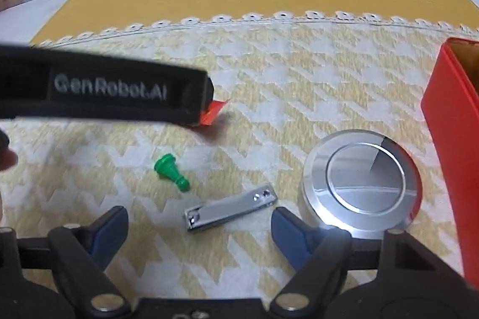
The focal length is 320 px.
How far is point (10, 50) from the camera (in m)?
0.07
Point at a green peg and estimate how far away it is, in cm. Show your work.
Location: (164, 166)
Edges: (159, 158), (189, 188)
Size in pixels = sqrt((189 - 159)**2 + (188 - 158)**2) = 42 px
Actual size ~ 2.7 cm
Depth = focal length * actual size / size in pixels = 320 * 2.7 / 42 = 20.6 cm
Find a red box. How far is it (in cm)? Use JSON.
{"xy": [459, 76], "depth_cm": 14.9}
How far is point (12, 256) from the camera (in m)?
0.07
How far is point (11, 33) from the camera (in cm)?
46.0
